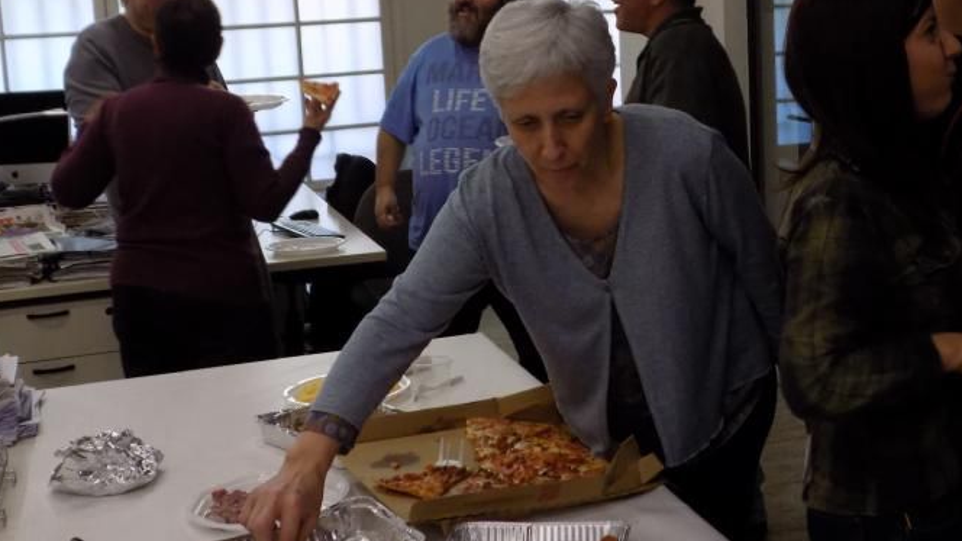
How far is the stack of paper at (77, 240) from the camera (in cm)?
343.3
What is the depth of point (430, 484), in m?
1.73
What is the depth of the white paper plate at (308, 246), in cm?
374.4
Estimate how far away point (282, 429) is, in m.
2.06
